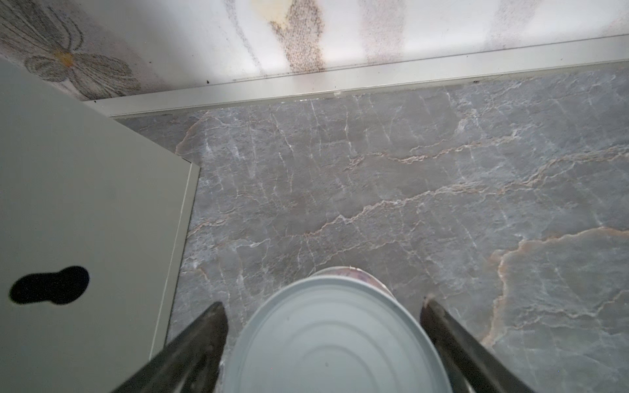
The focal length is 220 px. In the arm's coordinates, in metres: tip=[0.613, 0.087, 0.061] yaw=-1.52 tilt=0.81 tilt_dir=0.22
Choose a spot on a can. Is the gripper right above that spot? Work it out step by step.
Can: pixel (335, 343)
Going straight down, the gripper lands at: (320, 315)
Error right in the picture ≈ 0.008 m
Error up in the picture ≈ -0.005 m
Picture right, in the arm's axes = (cos(yaw), sin(yaw)) = (cos(-1.52), sin(-1.52)) = (0.051, -0.999)
Picture up, in the arm's axes = (-sin(yaw), cos(yaw)) = (0.999, 0.051)
Move = error right × picture right + error up × picture up = 0.008 × (0.051, -0.999) + (-0.005) × (0.999, 0.051) = (-0.005, -0.008) m
Target = tip + move = (0.613, 0.087) + (-0.005, -0.008) = (0.608, 0.079) m
Distance to move = √((-0.005)² + (-0.008)²) = 0.009 m
Lined up (within 0.02 m)? 0.009 < 0.02, so yes
